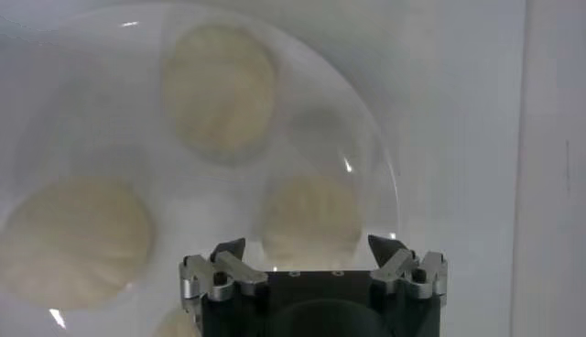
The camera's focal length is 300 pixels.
- camera distance: the point at (47,106) less than the point at (550,305)? Reply YES or NO.
- YES
- Give me the depth of the point at (235,41). (Unit: inches) Use a full sentence.
- From the lens, the point at (235,41) is about 8.5 inches away.
- Give an estimate of the distance between the point at (155,301) and the point at (550,305). (Unit: inches) Use a full sentence.
- The point at (155,301) and the point at (550,305) sit about 15.6 inches from each other.
- Could you check if the point at (67,291) is closer to the camera than 20 inches? Reply YES or NO.
- YES
- I want to know how far the point at (67,291) is from the point at (47,30). (Unit: inches) Use a full sentence.
- The segment joining the point at (67,291) and the point at (47,30) has a length of 6.8 inches.
- what depth is the point at (155,301) at
(Unit: inches) Use a full sentence.
- From the viewpoint of this photo, the point at (155,301) is 8.5 inches away.
- Checking: how far is the point at (125,113) from my camera right now, in inches? Use a full sentence.
- In this image, the depth of the point at (125,113) is roughly 8.1 inches.
- What's the depth of the point at (47,30) in this frame, in inches? Answer in a sentence.
- The distance between the camera and the point at (47,30) comes out to 7.8 inches.
